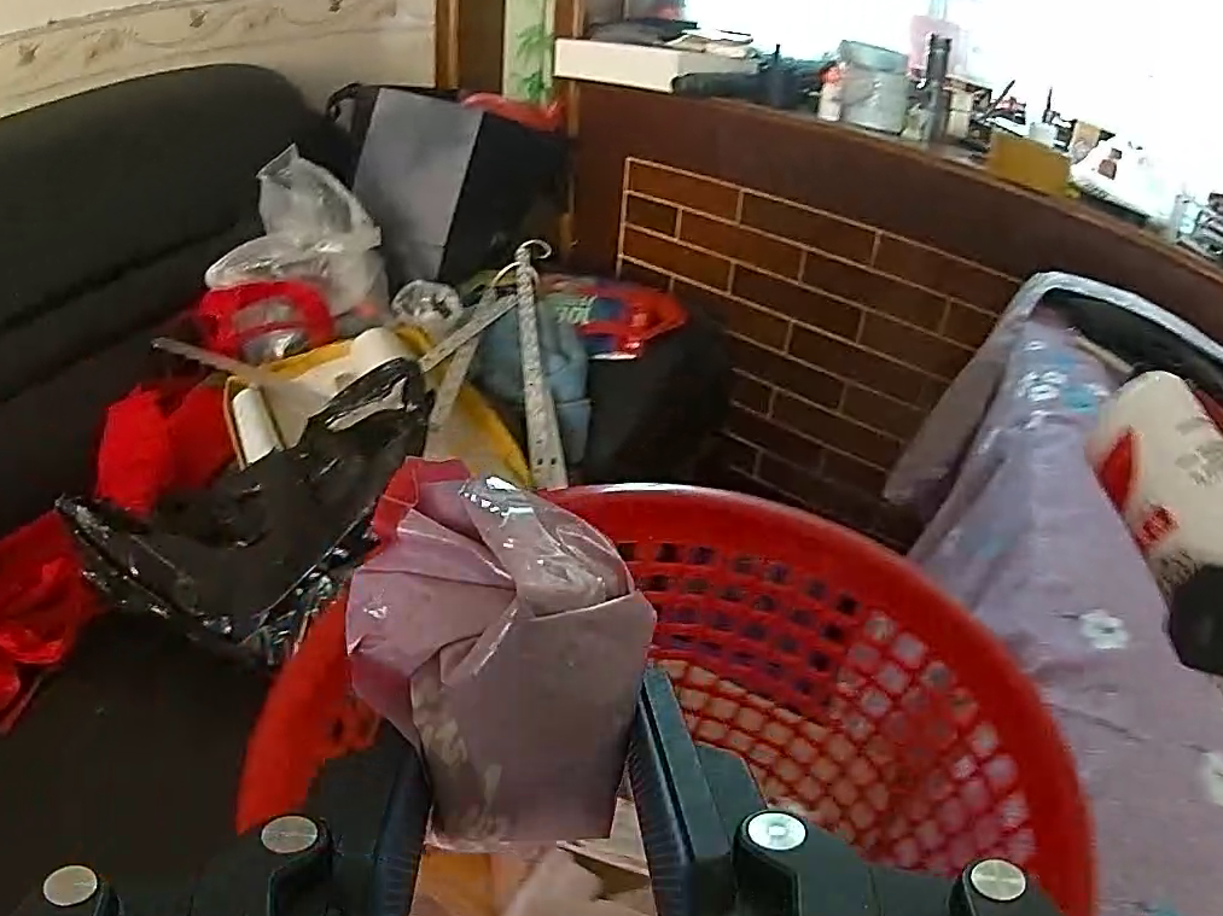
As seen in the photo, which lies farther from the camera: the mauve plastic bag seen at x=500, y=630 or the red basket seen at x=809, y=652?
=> the red basket
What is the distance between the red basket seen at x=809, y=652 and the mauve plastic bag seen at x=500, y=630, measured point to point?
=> around 17.0 cm
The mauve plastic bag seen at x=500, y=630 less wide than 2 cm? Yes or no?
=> no
